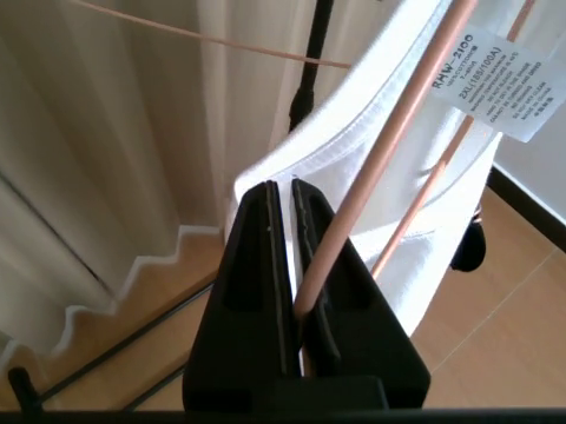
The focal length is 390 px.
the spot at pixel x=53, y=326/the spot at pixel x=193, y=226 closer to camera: The spot at pixel x=53, y=326.
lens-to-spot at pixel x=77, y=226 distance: 33.5 in.
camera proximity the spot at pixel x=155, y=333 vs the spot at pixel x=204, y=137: The spot at pixel x=204, y=137.
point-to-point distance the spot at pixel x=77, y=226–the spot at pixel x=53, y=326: 16.5 in.
